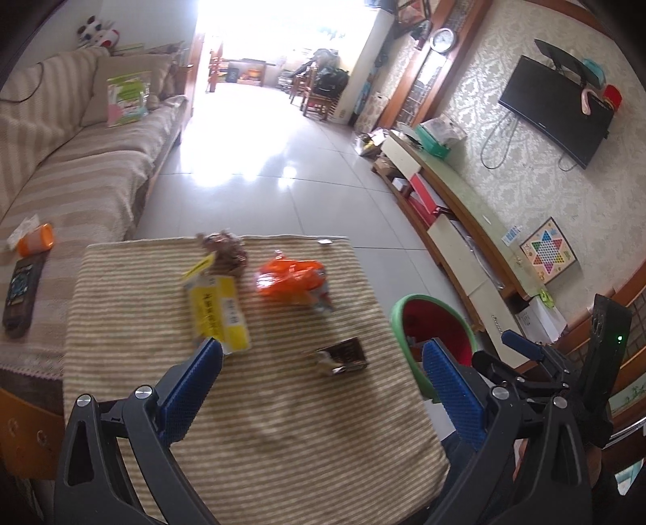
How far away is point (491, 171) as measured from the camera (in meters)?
1.303

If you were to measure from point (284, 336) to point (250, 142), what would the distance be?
1775 millimetres

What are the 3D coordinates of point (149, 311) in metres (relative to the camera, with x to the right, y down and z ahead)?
(-0.251, 0.058, 0.291)

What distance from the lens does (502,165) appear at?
3.981 feet

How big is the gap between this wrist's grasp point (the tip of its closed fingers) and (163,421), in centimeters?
9.1

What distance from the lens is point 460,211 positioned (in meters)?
1.193

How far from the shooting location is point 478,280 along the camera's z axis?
111.1cm

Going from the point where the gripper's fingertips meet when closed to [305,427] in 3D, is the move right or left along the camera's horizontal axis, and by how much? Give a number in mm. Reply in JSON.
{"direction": "left", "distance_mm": 23}

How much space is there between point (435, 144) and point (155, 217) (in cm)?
185.6

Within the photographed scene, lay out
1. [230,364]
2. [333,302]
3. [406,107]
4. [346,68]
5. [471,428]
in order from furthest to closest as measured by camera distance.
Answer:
[346,68]
[406,107]
[333,302]
[230,364]
[471,428]

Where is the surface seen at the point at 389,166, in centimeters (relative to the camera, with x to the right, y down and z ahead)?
(50.1, -80.9, 173.8)

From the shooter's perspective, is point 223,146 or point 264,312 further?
point 223,146

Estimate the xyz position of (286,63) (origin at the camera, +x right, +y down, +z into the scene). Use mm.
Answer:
(-637, -3586, 3103)

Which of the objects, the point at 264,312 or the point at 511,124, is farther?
the point at 511,124

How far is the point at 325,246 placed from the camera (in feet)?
1.623

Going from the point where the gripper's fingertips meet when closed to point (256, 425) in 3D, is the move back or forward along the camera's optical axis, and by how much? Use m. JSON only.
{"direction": "forward", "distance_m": 0.123}

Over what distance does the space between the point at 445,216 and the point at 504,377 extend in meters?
1.332

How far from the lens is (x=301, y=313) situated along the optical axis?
38.2 cm

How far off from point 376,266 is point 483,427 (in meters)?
1.173

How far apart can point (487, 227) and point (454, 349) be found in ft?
2.893

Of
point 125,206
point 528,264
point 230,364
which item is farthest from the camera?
point 528,264

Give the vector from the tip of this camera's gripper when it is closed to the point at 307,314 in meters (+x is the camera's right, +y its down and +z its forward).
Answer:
(-0.024, 0.031, 0.254)

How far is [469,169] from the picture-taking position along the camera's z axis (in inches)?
57.60

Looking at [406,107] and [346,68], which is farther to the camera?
[346,68]

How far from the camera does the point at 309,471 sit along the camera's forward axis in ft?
0.767

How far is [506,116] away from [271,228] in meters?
1.702

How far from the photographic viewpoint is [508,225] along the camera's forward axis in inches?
48.94
